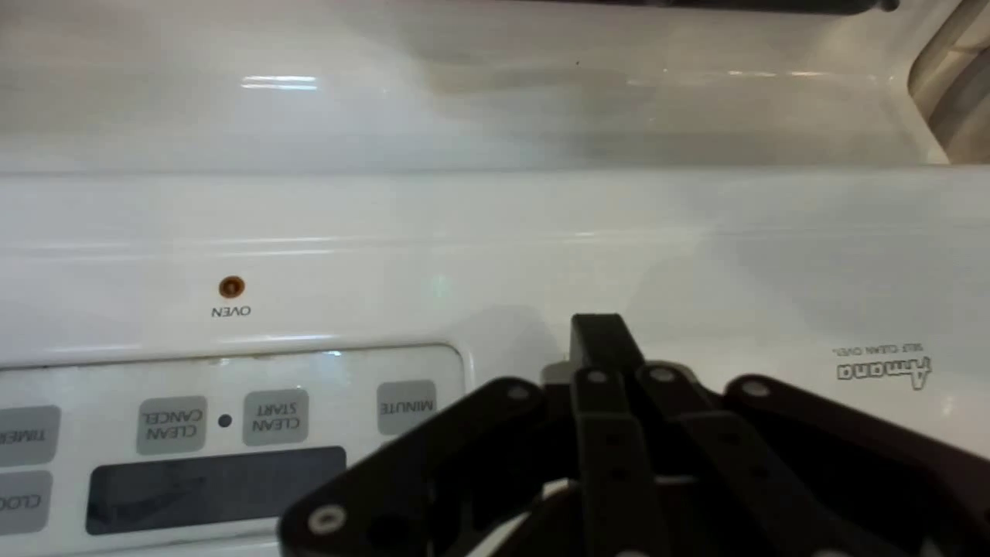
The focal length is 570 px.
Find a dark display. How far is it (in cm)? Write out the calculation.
Location: (217, 489)
Edges: (212, 456), (219, 522)
Size in pixels = sqrt((219 - 212)**2 + (522 - 456)**2) = 66 px
Actual size ~ 1.9 cm
Depth = focal length * actual size / size in pixels = 570 * 1.9 / 66 = 16.4 cm
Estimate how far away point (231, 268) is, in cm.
18.4
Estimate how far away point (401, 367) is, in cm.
18.5
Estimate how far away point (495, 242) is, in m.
0.202
